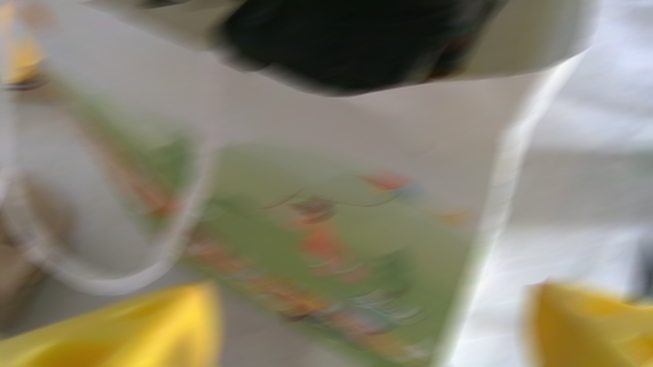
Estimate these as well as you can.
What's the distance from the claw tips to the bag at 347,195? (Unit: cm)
5.7cm
